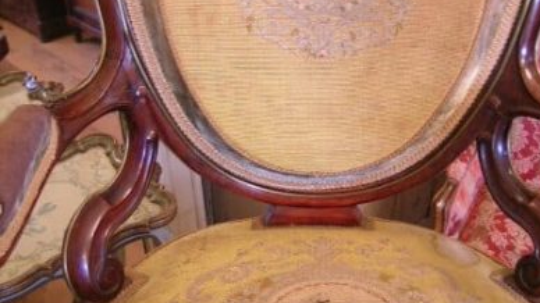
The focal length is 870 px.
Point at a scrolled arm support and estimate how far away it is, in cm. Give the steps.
Position in the image: (110, 214)
Endpoints: (80, 298), (144, 92)
Apparent span = sqrt((144 - 80)^2 + (298 - 92)^2) = 216 px
Physical span ≈ 20.0 cm
Distance = focal length * physical span / apparent span = 870 * 20.0 / 216 = 80.6 cm
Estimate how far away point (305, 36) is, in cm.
84.3
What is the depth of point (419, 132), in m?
0.858
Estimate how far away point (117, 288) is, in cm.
81.1
